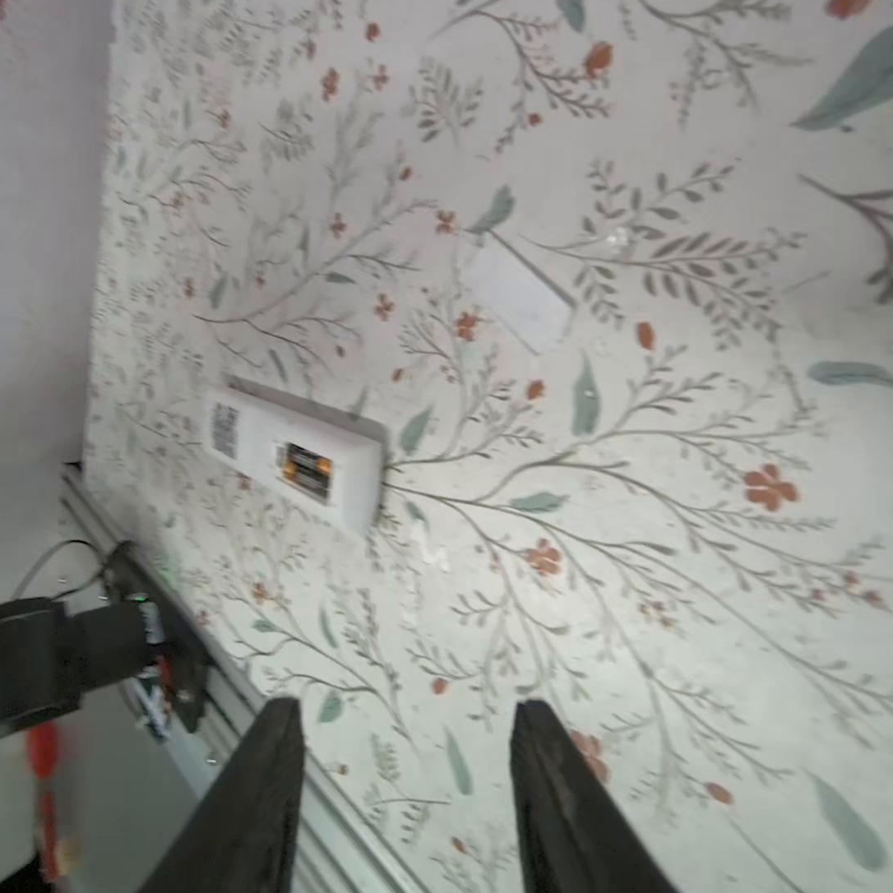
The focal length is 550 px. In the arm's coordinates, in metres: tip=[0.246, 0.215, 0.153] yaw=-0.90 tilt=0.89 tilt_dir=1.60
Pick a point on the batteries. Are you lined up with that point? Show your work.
Batteries: pixel (304, 469)
Where the gripper would land, going straight down: (681, 574)
Error right in the picture ~ -0.196 m
Error up in the picture ~ 0.027 m
Picture right, in the arm's axes = (cos(yaw), sin(yaw)) = (cos(-0.90), sin(-0.90)) = (0.622, -0.783)
Picture up, in the arm's axes = (-sin(yaw), cos(yaw)) = (0.783, 0.622)
Move = error right * picture right + error up * picture up = -0.196 * (0.622, -0.783) + 0.027 * (0.783, 0.622) = (-0.101, 0.170) m
New position = tip + move = (0.246, 0.215) + (-0.101, 0.170) = (0.145, 0.385) m
Distance to move = sqrt((-0.101)**2 + 0.170**2) = 0.198 m
Lined up (within 0.02 m)? 0.198 >= 0.02, so no
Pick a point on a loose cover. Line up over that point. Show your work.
Loose cover: pixel (520, 295)
Where the gripper would land, going straight down: (681, 574)
Error right in the picture ~ -0.063 m
Error up in the picture ~ 0.102 m
Picture right, in the arm's axes = (cos(yaw), sin(yaw)) = (cos(-0.90), sin(-0.90)) = (0.622, -0.783)
Picture up, in the arm's axes = (-sin(yaw), cos(yaw)) = (0.783, 0.622)
Move = error right * picture right + error up * picture up = -0.063 * (0.622, -0.783) + 0.102 * (0.783, 0.622) = (0.041, 0.113) m
New position = tip + move = (0.246, 0.215) + (0.041, 0.113) = (0.287, 0.328) m
Distance to move = sqrt(0.041**2 + 0.113**2) = 0.120 m
Lined up before the move (within 0.02 m)? 0.120 >= 0.02, so no
